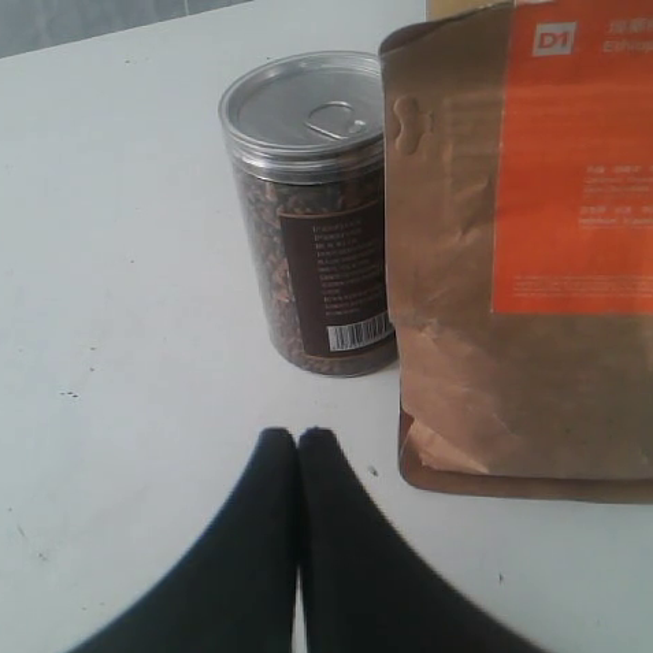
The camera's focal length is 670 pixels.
Prompt: If a tool sits on the left side of the kraft pouch in the camera's view and pushes it sideways, will the kraft pouch move away from the gripper?
Response: Yes

Prompt: For a person standing where the camera is and facing the same way, which hand, right or left, is farther from the kraft pouch?
Response: Left

